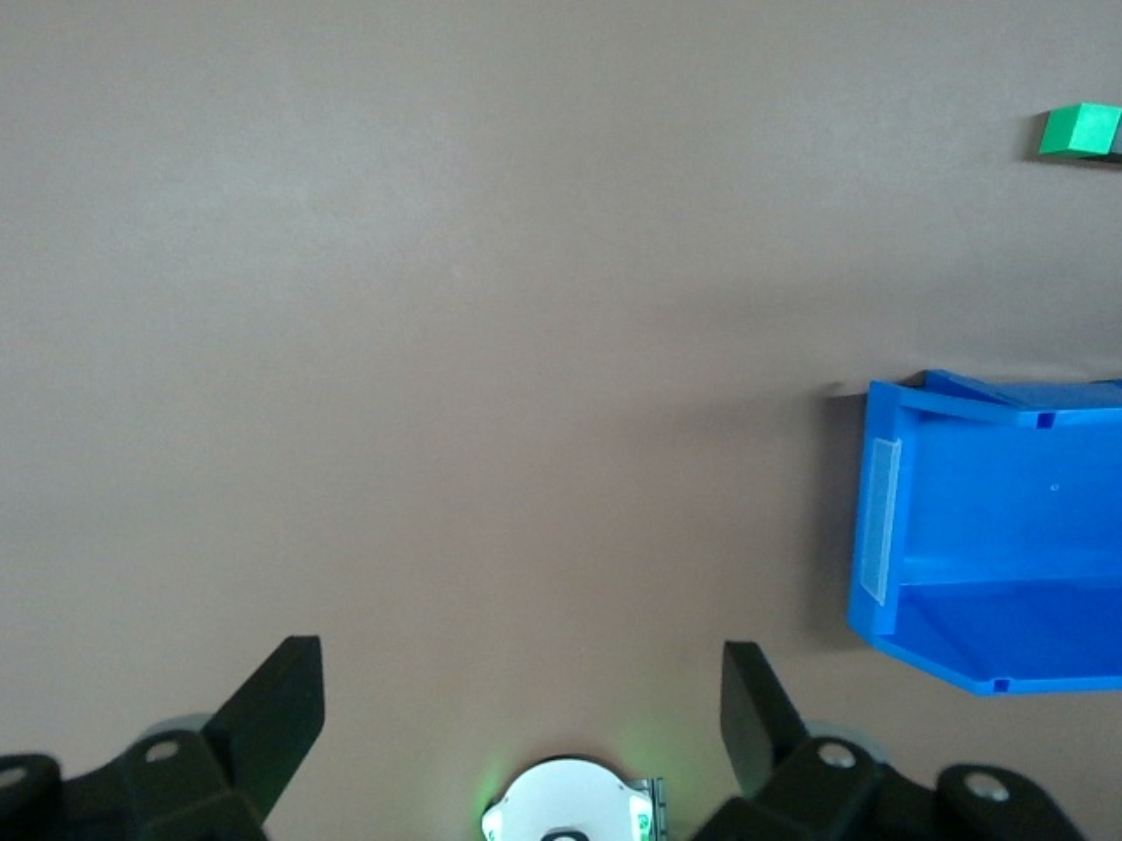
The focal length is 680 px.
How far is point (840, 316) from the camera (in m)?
0.60
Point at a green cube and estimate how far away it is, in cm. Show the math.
Pixel: (1080, 130)
Opposite edges: (1080, 104), (1080, 156)
Size in the image = 156 - 104 = 52 px
Actual size ≈ 3.9 cm
Depth = focal length × actual size / size in the image = 680 × 3.9 / 52 = 51.0 cm
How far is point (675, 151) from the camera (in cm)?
56.2
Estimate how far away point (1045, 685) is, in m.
0.54
